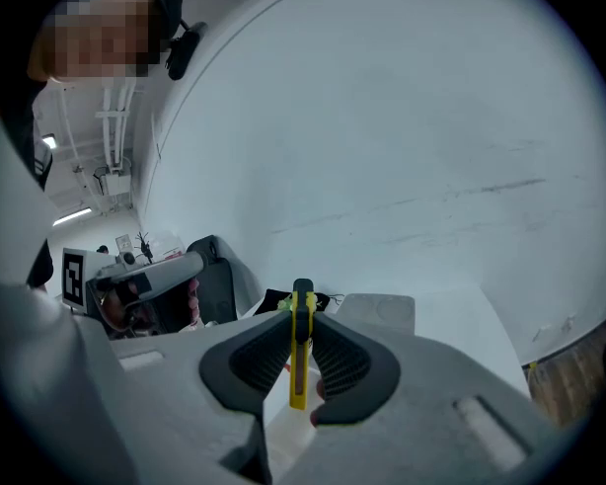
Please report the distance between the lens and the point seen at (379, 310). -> About 13.2 in.
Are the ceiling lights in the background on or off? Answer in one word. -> On
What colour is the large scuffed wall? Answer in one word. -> White
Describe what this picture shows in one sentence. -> A fisheye view from a gripper shows its black fingers holding a slim yellow and black tool, with a scuffed white wall behind, another gripper device with a square marker on the left, and a person partly in view at the upper left.
